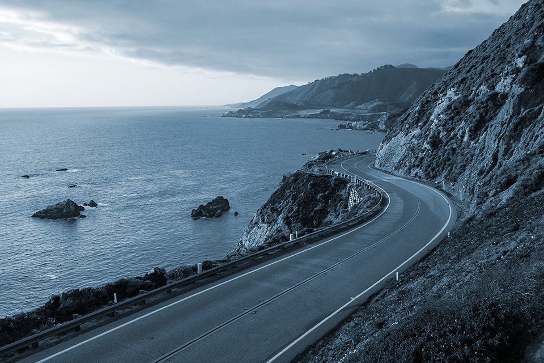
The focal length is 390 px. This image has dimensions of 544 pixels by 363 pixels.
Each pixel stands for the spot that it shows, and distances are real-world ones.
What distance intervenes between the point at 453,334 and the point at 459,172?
36.4 meters

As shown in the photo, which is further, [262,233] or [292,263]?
[262,233]

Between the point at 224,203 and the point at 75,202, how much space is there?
1011 inches

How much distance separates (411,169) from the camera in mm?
51344

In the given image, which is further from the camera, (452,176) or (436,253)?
(452,176)

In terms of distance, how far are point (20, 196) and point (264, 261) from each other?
70.6 m

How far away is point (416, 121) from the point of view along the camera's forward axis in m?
59.3

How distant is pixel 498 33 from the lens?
62.9m

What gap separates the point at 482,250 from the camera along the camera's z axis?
15.5m

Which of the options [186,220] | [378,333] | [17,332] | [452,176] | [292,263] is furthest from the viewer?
[186,220]

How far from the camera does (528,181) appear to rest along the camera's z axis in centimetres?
2256

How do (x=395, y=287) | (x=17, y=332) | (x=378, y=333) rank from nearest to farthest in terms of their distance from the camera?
(x=378, y=333) < (x=17, y=332) < (x=395, y=287)

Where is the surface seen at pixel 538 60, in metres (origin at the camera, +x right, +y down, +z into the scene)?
(26.87, -12.22, 39.84)

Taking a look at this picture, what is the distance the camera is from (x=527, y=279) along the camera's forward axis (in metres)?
10.3

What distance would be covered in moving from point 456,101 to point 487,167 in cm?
2141

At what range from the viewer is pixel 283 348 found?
37.4ft

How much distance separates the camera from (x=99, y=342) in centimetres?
1130

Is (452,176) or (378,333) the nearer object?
(378,333)

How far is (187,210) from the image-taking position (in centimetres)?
6388

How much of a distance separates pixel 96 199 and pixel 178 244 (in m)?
28.0

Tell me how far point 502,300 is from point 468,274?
123 inches

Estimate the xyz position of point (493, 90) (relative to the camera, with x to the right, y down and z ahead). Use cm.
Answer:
(2587, -1063, 4612)

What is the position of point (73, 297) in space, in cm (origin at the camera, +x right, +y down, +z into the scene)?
(-707, 413, 1405)
